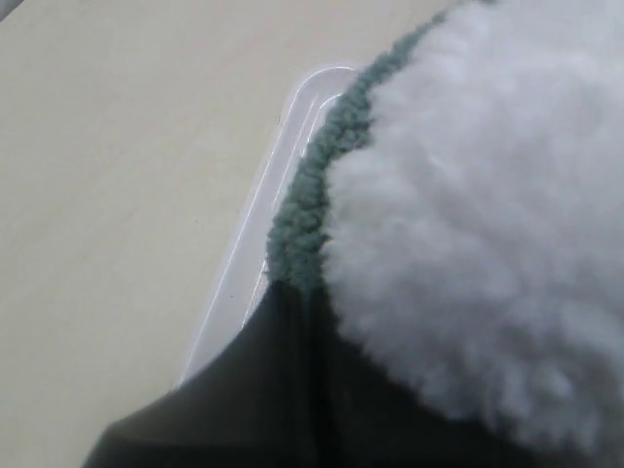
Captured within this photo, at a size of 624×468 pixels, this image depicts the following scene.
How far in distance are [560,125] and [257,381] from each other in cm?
6.4

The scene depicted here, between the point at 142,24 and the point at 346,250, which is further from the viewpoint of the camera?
the point at 142,24

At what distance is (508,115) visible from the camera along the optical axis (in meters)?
0.087

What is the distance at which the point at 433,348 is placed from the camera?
0.083 meters

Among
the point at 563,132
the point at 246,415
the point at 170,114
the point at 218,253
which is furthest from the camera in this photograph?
the point at 170,114

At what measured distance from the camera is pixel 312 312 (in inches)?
3.93

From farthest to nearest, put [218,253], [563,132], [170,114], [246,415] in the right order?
[170,114]
[218,253]
[563,132]
[246,415]

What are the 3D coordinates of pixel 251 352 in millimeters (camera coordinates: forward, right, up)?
(81, -10, -24)

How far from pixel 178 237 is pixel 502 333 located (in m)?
0.207

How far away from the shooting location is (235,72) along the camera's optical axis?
0.997 ft

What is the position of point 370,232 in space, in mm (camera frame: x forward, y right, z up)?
(95, 12, -4)

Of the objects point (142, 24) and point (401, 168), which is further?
point (142, 24)

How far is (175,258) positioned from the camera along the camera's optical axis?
0.253 metres

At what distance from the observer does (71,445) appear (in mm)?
219

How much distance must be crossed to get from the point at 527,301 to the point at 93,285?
0.231 m

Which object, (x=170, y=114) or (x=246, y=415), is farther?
(x=170, y=114)

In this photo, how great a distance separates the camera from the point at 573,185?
7.8 centimetres

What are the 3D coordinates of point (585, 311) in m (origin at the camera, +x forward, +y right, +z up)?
(0.073, 0.042, -0.015)

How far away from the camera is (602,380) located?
0.072 metres

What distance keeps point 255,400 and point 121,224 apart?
0.224 metres

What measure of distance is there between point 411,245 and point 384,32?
9.67 inches

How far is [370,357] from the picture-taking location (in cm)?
8.2

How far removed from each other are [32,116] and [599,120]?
32.3cm
